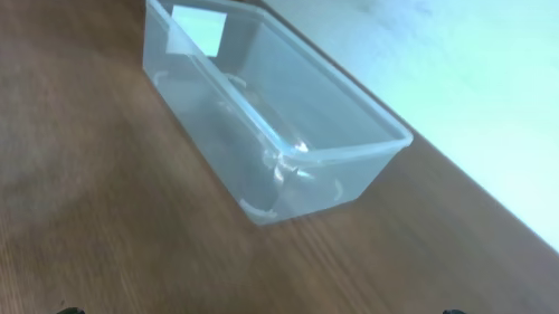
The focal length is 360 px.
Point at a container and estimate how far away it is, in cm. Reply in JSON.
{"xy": [267, 101], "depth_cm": 55.0}
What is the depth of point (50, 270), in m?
0.248
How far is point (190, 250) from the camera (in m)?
0.302
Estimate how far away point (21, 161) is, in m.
0.307
